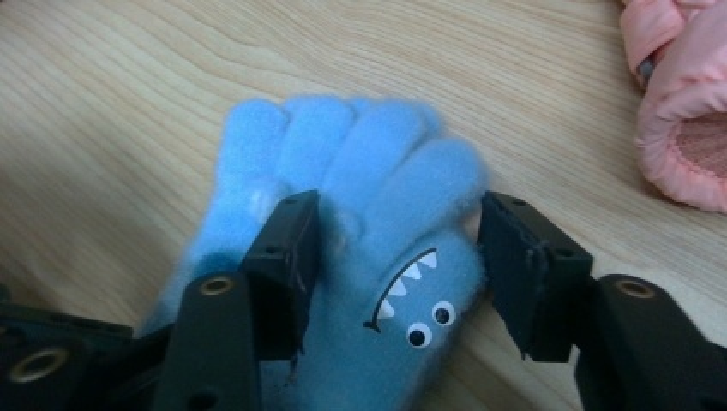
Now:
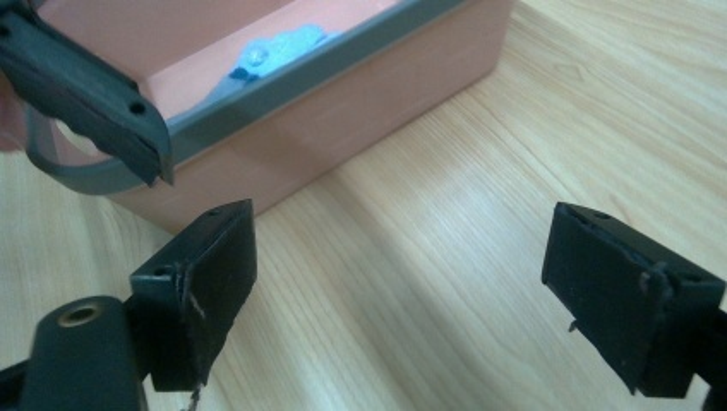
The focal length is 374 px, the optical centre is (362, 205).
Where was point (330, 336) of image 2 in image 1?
[58, 95]
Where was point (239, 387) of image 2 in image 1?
out of view
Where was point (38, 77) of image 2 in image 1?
moved
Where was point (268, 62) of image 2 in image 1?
out of view
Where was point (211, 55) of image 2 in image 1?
out of view
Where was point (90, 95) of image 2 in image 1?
moved
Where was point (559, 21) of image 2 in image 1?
out of view
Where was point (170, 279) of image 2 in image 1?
on the gripper
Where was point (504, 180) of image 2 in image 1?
out of view
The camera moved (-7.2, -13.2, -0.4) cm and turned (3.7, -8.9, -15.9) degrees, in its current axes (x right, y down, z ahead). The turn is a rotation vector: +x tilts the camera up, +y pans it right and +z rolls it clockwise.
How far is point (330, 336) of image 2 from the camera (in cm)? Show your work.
In image 1: (58, 95)
Lens distortion: small
Without the rotation = (58, 95) rotated by (-3.7, 8.9, 15.9) degrees = (181, 68)
Disparity in y = 68 - 336 = -268 px
Pixels from centre = 68 - 205 = -137 px
Depth = (focal length × move down - pixels from centre × move ahead) / disparity = (374 × (-13.2) - (-137) × (-0.4)) / (-268) = (-4936.8 - 54.8) / (-268) = -4991.6 / (-268) = 18.6 cm
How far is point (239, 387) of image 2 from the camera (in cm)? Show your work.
In image 1: out of view, so can't triangulate
Estimated depth ≈ 17.9 cm
